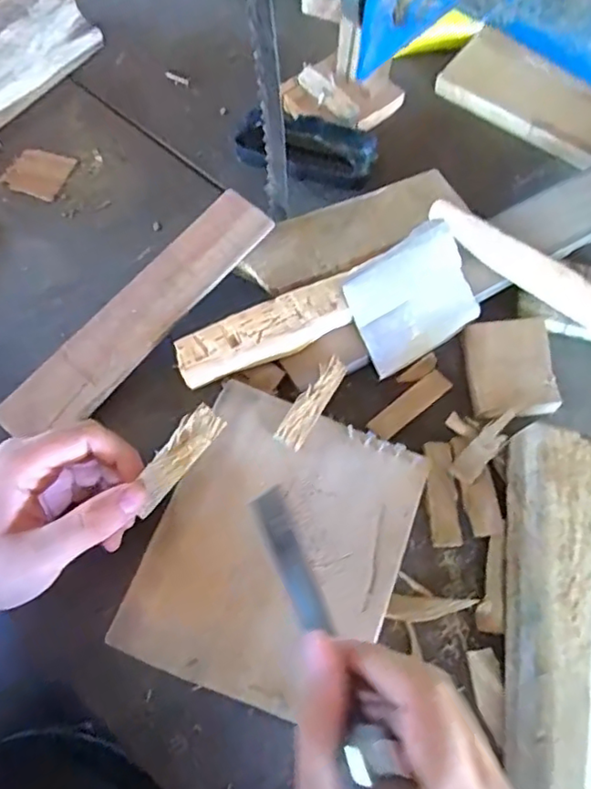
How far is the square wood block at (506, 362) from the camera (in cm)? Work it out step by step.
Edges: (517, 319), (517, 417)
Physical size ~ 6.9 cm
Apparent size = 417 - 319 = 98 px
Focal length ~ 600 px
Depth = focal length * physical size / apparent size = 600 * 6.9 / 98 = 42.2 cm
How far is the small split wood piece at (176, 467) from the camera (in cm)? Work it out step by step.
Edges: (220, 417), (138, 515)
Physical size ~ 7.0 cm
Apparent size = sqrt((220 - 138)**2 + (515 - 417)**2) = 128 px
Depth = focal length * physical size / apparent size = 600 * 7.0 / 128 = 32.8 cm
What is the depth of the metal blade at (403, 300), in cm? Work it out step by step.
Edges: (353, 322), (461, 257)
Physical size ~ 8.9 cm
Apparent size = sqrt((461 - 353)**2 + (322 - 257)**2) = 126 px
Depth = focal length * physical size / apparent size = 600 * 8.9 / 126 = 42.4 cm
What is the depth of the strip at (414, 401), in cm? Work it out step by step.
Edges: (375, 434), (444, 376)
Physical size ~ 6.3 cm
Apparent size = sqrt((444 - 375)**2 + (434 - 376)**2) = 90 px
Depth = focal length * physical size / apparent size = 600 * 6.3 / 90 = 42.0 cm
